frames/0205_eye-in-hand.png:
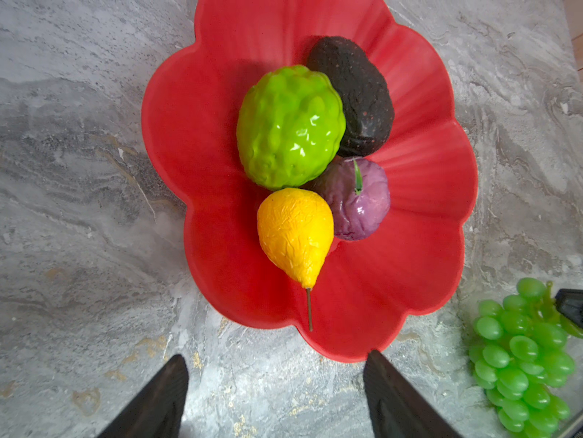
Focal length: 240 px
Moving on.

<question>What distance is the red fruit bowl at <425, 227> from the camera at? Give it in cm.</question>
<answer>22.1</answer>
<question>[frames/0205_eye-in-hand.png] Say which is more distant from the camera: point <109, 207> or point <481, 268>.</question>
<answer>point <481, 268></answer>
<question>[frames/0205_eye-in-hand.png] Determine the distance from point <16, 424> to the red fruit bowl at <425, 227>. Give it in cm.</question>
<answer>30.3</answer>
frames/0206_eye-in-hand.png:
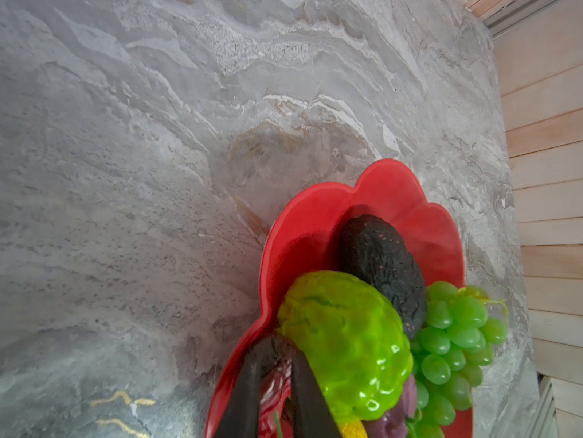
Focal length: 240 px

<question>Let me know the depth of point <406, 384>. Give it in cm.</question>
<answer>16.0</answer>
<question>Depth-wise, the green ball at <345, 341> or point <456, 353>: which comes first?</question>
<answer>green ball at <345, 341></answer>
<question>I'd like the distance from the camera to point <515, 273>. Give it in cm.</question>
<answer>49.9</answer>
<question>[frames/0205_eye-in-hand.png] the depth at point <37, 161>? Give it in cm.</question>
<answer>14.1</answer>
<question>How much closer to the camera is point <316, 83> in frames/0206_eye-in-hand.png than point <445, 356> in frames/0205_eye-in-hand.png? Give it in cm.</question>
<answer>4.5</answer>
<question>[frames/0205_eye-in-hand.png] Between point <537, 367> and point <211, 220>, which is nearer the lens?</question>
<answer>point <211, 220></answer>
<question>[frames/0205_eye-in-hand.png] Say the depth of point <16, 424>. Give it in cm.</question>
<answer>12.3</answer>
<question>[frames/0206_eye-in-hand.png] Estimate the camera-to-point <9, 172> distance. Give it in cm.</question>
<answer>9.6</answer>
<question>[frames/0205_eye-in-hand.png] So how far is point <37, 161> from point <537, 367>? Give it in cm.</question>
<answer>41.1</answer>
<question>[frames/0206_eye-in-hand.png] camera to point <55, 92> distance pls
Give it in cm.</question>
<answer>10.8</answer>
